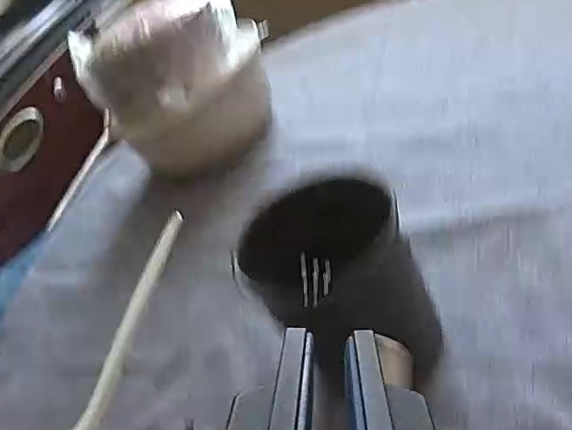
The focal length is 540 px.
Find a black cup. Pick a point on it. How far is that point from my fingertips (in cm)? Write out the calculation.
Where the fingertips would meet: at (327, 351), depth ≈ 12.9 cm
Black cup: at (325, 255), depth ≈ 27.9 cm
Ahead = object depth - fingertip depth = 27.9 - 12.9 = 15.0 cm
Right of the fingertips ≈ 0.0 cm
Down from the fingertips ≈ -0.9 cm
Straight-line distance = sqrt(ahead^2 + right^2 + down^2) = sqrt(15.0^2 + 0.0^2 + (-0.9)^2) = 15.0 cm
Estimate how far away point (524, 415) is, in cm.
23.6
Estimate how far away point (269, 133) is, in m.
0.53
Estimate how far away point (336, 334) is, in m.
0.23
